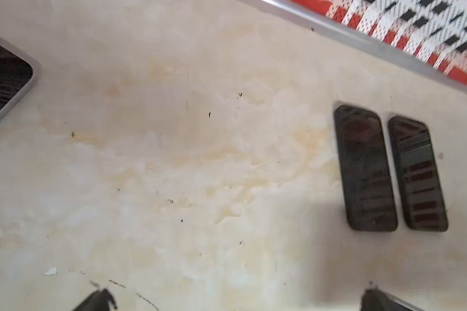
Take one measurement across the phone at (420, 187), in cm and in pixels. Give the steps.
Actual span ≈ 14.7 cm
Edges: (407, 118), (428, 230)
Apparent span = √((428 - 407)² + (230 - 118)²) = 114 px
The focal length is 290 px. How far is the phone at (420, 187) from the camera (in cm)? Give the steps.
Depth = focal length · actual span / apparent span = 290 · 14.7 / 114 = 37.4 cm
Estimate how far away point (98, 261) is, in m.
0.230
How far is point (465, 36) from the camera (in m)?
0.510
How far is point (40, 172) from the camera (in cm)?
23.3
